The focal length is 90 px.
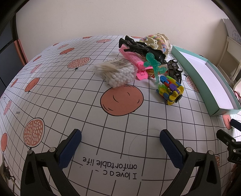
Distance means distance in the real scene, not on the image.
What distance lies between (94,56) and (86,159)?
26.4cm

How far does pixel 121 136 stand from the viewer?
11.4 centimetres

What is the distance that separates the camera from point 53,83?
178 mm

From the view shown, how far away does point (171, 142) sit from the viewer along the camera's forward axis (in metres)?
0.078

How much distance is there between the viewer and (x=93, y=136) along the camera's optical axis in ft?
0.373

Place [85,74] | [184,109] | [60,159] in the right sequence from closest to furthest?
[60,159] < [184,109] < [85,74]

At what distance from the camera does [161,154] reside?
0.318 ft

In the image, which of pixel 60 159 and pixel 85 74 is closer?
pixel 60 159

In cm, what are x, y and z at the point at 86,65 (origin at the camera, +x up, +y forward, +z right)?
(9.8, 21.3, -8.5)

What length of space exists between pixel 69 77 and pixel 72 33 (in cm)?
52.5

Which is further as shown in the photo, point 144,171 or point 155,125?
point 155,125

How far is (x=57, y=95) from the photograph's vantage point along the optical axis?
0.156 metres

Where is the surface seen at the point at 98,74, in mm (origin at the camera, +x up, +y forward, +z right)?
(63, 188, -46)

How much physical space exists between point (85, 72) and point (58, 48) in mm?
389

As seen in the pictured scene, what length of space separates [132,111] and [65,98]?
121mm

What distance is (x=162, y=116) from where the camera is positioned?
129mm

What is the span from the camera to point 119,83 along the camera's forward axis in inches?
6.29
